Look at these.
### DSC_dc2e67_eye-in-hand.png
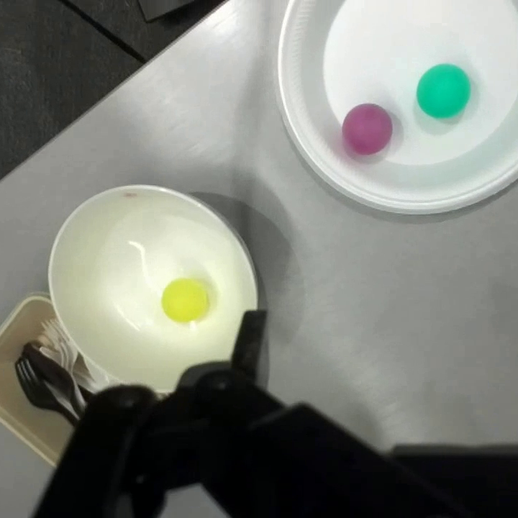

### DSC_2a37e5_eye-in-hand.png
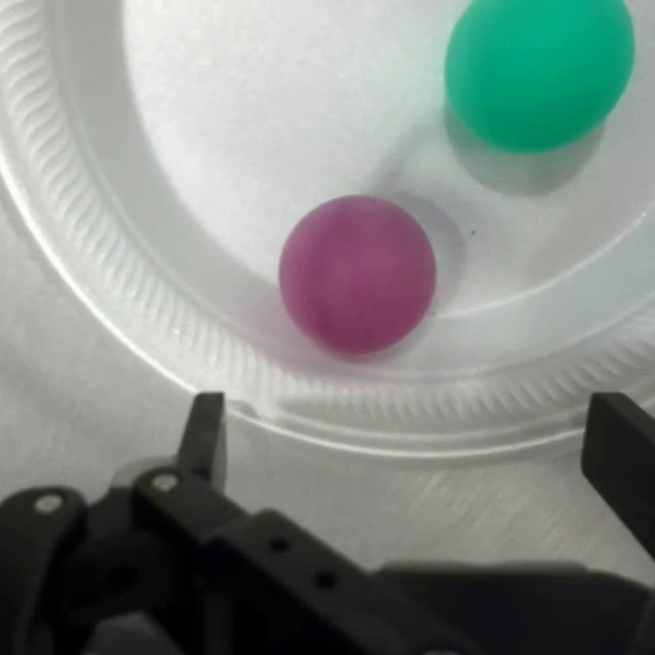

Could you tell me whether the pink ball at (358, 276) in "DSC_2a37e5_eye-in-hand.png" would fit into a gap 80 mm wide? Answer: Yes.
